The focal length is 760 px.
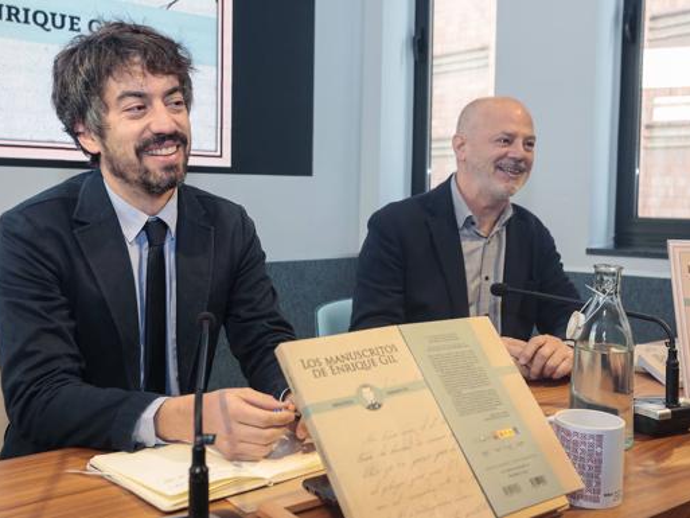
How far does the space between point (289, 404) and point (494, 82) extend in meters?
2.01

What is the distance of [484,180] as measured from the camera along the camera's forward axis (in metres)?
2.06

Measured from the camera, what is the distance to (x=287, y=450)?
100 cm

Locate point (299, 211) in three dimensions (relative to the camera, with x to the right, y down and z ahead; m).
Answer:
(-0.18, -0.19, 3.00)

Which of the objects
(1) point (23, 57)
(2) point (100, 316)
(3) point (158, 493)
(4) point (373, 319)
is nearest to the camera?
(3) point (158, 493)

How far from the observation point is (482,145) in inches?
83.2

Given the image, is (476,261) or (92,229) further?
(476,261)

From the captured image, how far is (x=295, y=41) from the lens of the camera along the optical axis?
2943 millimetres

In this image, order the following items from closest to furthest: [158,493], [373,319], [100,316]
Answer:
[158,493]
[100,316]
[373,319]

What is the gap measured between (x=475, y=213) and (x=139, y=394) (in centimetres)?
124

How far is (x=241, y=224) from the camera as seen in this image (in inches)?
63.3

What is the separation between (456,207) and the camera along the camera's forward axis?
2058 mm

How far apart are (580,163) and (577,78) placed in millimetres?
278

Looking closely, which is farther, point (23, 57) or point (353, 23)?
point (353, 23)

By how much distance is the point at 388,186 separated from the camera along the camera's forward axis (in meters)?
3.20

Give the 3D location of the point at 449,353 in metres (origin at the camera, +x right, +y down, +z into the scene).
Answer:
(0.12, 0.11, 0.85)

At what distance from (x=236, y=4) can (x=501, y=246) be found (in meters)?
1.40

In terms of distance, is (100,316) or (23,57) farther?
(23,57)

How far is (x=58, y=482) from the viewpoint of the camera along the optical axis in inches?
36.2

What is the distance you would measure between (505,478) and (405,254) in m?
1.22

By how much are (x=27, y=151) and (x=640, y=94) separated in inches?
78.3

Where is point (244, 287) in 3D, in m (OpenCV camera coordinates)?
(-0.21, 0.06, 1.58)

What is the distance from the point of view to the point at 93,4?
7.85 feet
